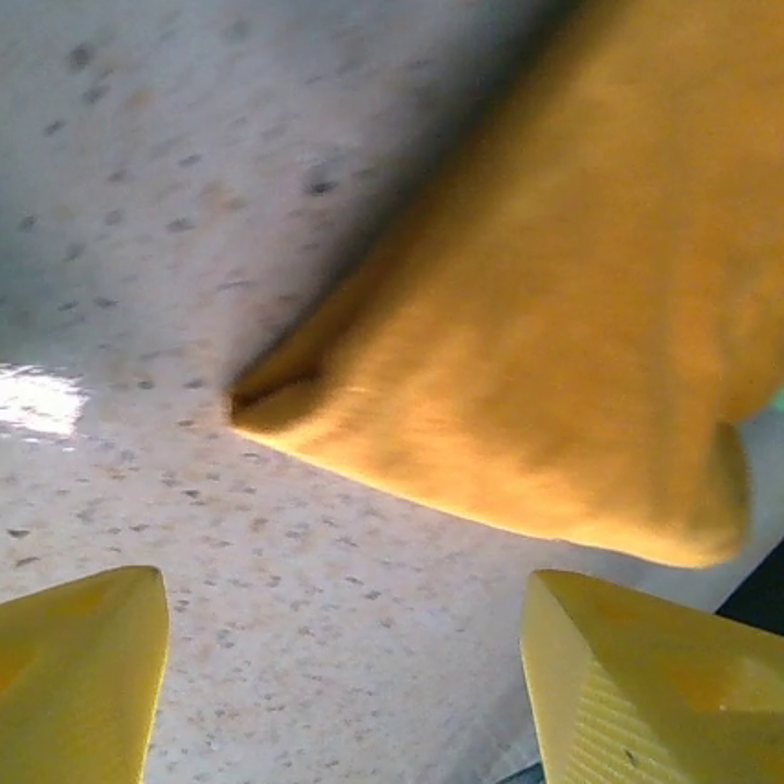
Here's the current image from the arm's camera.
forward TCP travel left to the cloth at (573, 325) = 6.0 cm
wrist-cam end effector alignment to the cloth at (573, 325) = right 4.5 cm, up 1.2 cm
